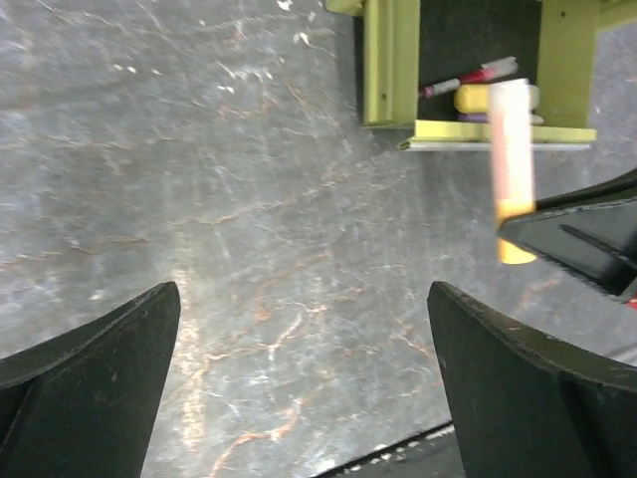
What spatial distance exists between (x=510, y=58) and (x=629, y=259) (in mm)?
228

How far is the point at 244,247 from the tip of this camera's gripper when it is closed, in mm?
150

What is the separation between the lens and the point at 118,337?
10.0 cm

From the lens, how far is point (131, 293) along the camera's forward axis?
0.253 meters

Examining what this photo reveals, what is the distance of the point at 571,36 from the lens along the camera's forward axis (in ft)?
1.354

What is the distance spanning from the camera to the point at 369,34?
0.304 metres

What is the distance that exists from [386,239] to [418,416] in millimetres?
170

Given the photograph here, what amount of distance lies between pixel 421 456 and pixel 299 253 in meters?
0.236

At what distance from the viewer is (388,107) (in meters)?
0.299

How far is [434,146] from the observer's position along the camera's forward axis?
11.77 inches

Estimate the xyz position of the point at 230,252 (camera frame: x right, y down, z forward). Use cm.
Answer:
(-5.9, 0.9, 28.6)

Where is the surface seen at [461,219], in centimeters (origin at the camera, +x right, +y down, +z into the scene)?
(13.6, -1.9, 41.3)

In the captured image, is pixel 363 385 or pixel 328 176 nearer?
pixel 328 176

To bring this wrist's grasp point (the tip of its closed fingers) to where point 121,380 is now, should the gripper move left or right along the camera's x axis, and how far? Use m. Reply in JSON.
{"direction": "left", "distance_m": 0.042}

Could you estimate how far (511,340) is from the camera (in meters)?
0.095

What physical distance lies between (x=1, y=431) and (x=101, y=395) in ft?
0.098

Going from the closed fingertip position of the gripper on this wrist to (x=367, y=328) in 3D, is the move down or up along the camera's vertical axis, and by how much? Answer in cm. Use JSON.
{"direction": "down", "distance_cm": 5.4}

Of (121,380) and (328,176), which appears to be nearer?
(121,380)

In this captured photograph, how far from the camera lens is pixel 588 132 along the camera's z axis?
40.2 cm

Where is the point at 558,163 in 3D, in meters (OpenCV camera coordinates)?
(0.280, -0.088, 0.504)

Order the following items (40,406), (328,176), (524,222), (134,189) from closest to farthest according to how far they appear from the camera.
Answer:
(40,406), (134,189), (524,222), (328,176)

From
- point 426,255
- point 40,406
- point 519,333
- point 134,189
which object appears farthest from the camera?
point 426,255

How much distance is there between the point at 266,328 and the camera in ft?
0.998

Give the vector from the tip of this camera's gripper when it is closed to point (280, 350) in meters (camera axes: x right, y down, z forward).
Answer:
(-0.023, 0.061, 0.162)

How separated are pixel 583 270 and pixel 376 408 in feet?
0.640

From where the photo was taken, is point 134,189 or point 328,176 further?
point 328,176

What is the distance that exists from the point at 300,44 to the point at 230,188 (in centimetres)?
11.7
